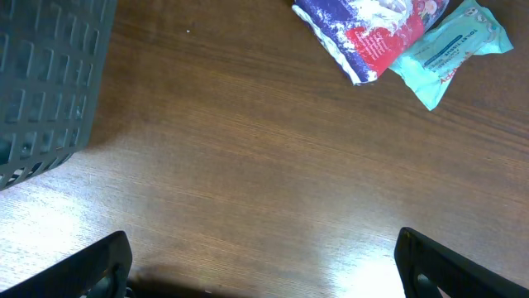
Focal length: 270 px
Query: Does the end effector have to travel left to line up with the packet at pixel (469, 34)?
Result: no
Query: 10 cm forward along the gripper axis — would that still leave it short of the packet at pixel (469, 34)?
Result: yes
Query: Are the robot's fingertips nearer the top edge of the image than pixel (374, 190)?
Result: no
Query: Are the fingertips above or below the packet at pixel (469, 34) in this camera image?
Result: below
